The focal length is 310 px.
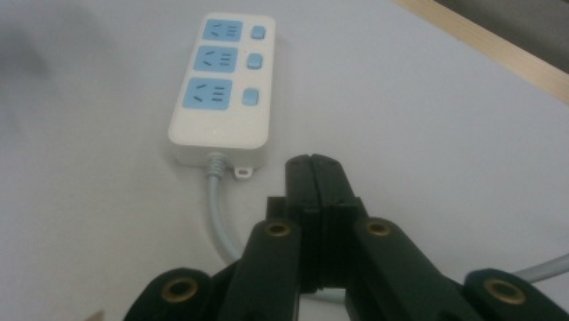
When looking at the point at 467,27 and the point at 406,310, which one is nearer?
the point at 406,310

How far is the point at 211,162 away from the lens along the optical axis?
212 mm

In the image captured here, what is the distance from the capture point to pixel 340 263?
0.269ft

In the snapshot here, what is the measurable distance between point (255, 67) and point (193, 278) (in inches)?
8.66

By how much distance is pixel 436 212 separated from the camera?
0.748ft

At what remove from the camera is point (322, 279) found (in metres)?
0.082

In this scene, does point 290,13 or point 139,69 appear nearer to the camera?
point 139,69

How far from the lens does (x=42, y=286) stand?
0.585 ft

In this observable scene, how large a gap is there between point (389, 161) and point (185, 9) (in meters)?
0.281

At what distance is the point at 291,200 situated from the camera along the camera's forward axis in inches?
3.40

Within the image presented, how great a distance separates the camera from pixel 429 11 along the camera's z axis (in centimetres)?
40.8

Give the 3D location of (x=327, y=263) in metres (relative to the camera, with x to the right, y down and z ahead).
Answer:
(0.012, 0.028, 0.082)

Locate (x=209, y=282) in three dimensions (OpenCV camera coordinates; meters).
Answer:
(-0.015, 0.024, 0.060)

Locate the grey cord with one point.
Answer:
[214, 217]

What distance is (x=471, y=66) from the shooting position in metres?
0.330

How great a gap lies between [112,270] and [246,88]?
157 millimetres

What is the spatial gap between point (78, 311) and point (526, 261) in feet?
0.954

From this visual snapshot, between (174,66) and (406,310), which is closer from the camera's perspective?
(406,310)
